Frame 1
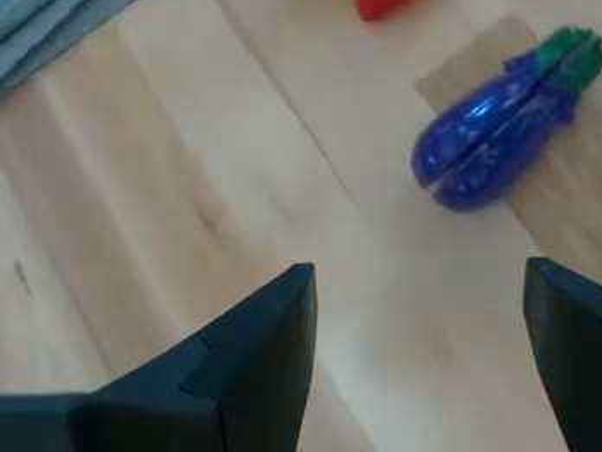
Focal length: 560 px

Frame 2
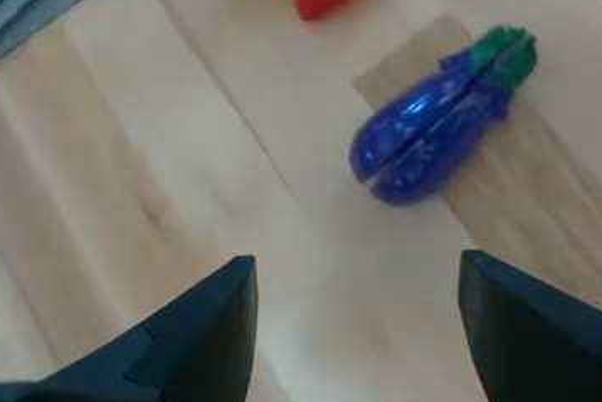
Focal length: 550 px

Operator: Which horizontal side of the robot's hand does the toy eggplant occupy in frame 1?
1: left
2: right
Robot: 2: right
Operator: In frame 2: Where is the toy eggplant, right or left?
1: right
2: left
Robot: 1: right
